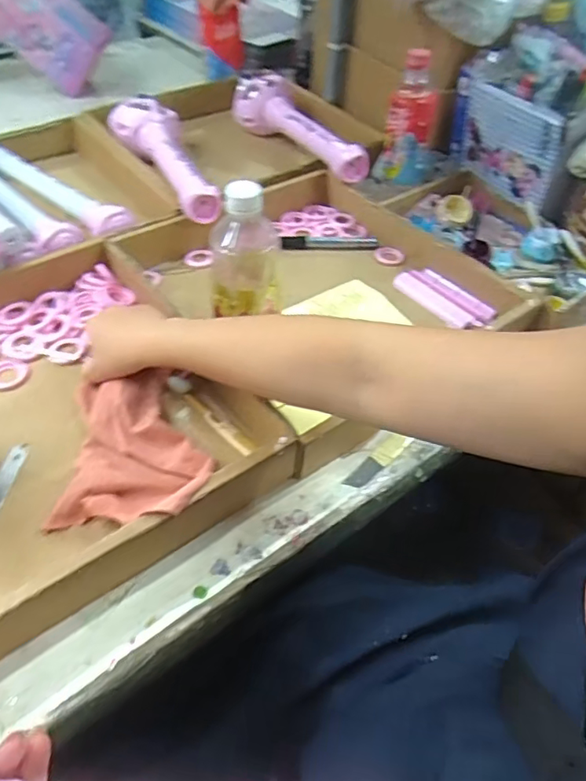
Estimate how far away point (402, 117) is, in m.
0.721
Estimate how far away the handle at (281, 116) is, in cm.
87.2
